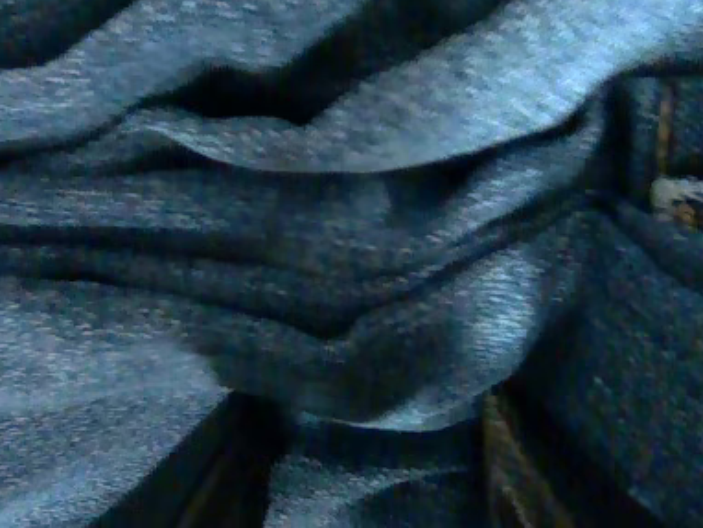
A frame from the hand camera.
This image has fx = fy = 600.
Input: Which way and how far, horizontally and vertically, to line the fingers up with the denim at column 380, row 181?
(a) 1 mm to the right / 36 mm up
(b) 1 mm to the right / 36 mm down
Output: a
Input: How far past the fingertips, in the pointing direction, is the denim at column 380, row 181, in mm?
Output: 9 mm
